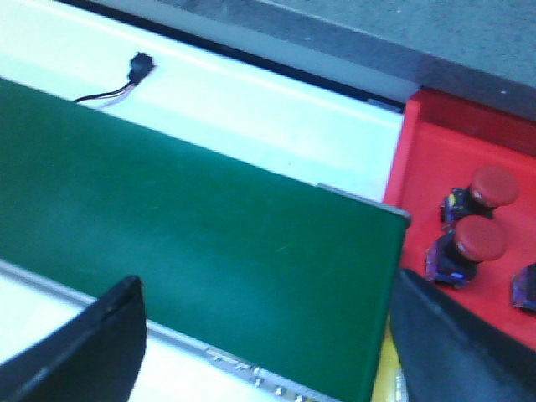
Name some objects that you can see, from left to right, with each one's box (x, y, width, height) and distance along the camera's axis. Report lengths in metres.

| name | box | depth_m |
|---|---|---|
| green board | [0, 80, 407, 322] | 0.302 |
| black cable connector | [73, 52, 82, 51] | 0.467 |
| red push button | [454, 215, 53, 47] | 0.316 |
| red push button | [470, 165, 49, 42] | 0.340 |

